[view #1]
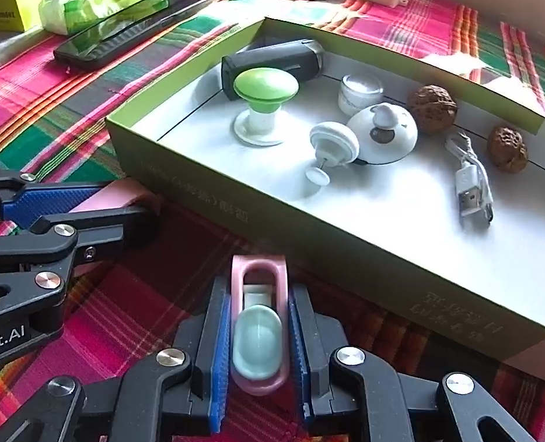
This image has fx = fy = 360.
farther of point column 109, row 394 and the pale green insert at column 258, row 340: pale green insert at column 258, row 340
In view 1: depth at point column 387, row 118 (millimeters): 170
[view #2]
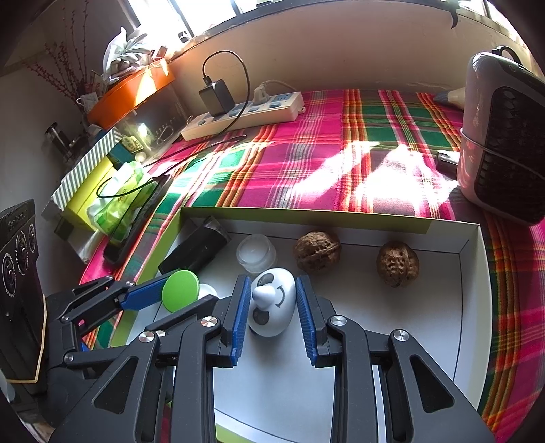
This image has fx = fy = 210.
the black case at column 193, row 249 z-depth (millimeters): 157
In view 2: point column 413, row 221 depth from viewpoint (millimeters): 102
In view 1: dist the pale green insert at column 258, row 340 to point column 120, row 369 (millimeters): 59
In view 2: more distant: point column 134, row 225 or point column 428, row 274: point column 134, row 225
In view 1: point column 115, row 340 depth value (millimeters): 125
